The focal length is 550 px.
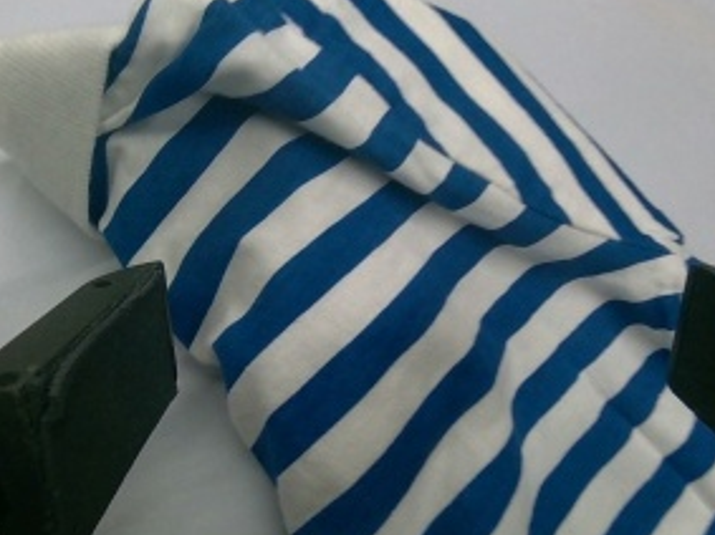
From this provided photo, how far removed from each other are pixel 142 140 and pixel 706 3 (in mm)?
303

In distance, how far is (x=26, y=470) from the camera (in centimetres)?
5.9

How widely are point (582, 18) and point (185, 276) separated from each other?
0.707 feet

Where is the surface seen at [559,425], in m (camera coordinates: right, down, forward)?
(0.047, 0.036, 0.125)

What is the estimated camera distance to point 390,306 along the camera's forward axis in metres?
0.106

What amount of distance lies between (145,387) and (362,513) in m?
0.043

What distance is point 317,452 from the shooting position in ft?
0.317

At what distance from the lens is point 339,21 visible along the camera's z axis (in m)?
0.122

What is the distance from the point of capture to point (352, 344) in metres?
0.101

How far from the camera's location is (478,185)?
4.72 inches

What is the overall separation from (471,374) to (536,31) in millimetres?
171

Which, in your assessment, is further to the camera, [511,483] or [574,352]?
[574,352]

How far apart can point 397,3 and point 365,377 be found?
0.297ft

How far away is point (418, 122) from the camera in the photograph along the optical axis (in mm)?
118

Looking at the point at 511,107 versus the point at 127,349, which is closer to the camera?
the point at 127,349

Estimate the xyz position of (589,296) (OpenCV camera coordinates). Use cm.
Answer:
(5.8, 0.7, 13.6)

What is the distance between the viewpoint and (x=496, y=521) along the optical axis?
10.2 centimetres

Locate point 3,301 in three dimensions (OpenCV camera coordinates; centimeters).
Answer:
(-7.4, 0.7, 11.4)

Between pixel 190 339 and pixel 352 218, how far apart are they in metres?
0.041

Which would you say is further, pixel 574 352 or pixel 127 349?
pixel 574 352

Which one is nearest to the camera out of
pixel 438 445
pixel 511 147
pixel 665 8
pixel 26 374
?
pixel 26 374

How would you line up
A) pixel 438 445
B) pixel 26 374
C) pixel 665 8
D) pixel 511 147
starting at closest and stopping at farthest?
pixel 26 374
pixel 438 445
pixel 511 147
pixel 665 8

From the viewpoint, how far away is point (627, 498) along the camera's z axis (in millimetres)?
124
